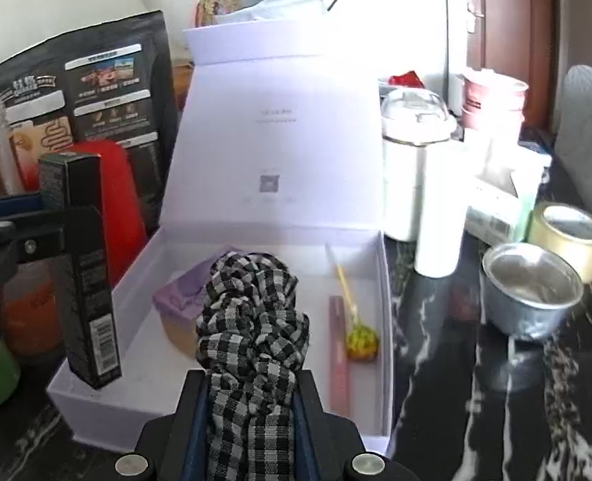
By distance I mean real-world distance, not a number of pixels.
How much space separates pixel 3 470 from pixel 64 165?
0.25 metres

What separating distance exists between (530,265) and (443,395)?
0.17m

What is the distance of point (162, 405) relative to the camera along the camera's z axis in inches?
11.42

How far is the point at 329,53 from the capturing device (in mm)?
467

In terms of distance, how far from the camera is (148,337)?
1.157 feet

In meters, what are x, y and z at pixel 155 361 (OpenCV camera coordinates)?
(-0.116, 0.100, 0.330)

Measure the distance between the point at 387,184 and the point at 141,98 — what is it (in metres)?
0.28

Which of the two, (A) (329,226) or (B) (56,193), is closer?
(B) (56,193)

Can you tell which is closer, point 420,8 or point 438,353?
point 438,353

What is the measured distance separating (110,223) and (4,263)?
261 mm

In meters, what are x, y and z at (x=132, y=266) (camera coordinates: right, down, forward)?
(-0.144, 0.022, 0.356)

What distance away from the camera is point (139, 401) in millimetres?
293

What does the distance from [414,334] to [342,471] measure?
296 millimetres

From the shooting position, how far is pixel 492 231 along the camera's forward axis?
0.46 m

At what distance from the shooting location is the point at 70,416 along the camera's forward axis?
244 millimetres

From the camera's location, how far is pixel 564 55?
108.47 inches

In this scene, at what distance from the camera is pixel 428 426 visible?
27.1cm

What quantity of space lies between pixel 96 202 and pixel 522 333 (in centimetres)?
33.3

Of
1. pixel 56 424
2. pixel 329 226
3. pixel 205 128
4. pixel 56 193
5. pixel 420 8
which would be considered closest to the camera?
pixel 56 193

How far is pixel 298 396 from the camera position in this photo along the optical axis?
0.333 ft

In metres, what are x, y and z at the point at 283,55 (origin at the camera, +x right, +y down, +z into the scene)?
(-0.011, -0.220, 0.474)

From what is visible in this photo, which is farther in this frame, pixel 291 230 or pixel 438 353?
pixel 291 230

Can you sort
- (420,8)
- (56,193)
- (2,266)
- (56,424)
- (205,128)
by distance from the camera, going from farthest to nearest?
(420,8) > (205,128) > (56,424) > (56,193) > (2,266)
